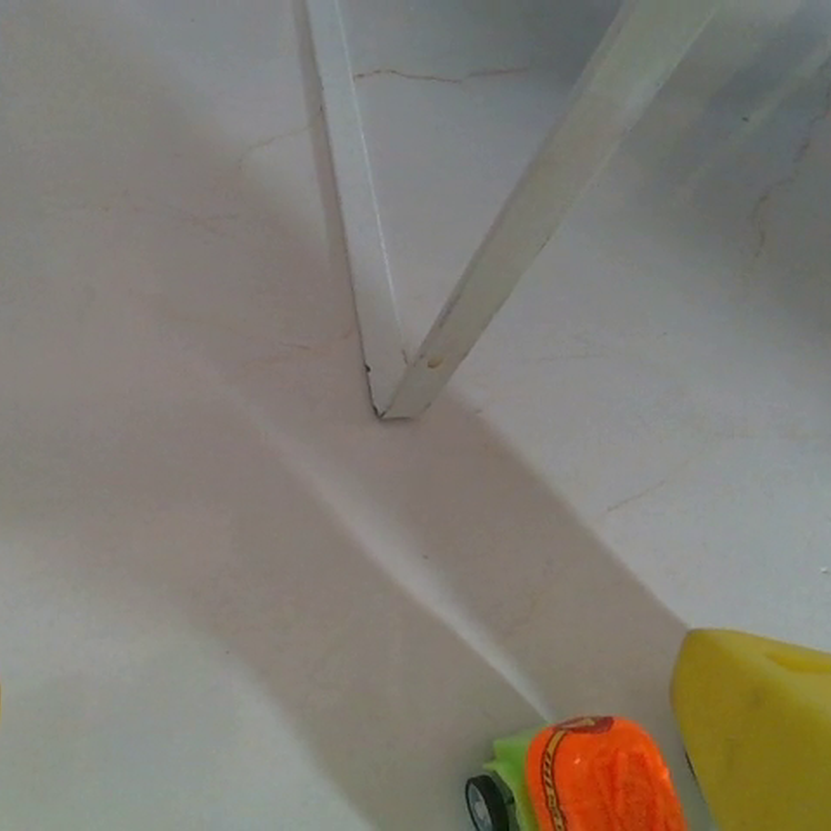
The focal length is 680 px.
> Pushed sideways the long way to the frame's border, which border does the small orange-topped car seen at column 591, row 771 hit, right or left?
Left.
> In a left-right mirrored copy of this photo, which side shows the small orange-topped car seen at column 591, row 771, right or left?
Left.
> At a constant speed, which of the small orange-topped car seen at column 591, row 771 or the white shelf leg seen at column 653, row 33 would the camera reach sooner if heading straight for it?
The white shelf leg.
